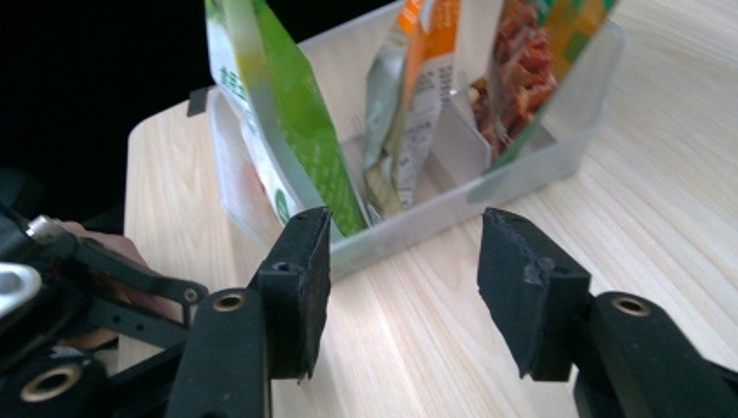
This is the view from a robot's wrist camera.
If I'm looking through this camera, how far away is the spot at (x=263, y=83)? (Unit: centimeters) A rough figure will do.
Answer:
~15 centimeters
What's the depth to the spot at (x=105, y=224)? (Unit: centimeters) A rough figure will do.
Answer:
~112 centimeters
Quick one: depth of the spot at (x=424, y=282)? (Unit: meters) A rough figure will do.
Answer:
~0.25 meters
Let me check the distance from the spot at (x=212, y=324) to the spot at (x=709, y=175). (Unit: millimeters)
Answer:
~307 millimeters
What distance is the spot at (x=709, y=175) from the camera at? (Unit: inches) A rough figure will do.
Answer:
~10 inches
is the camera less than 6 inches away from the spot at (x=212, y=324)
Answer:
yes
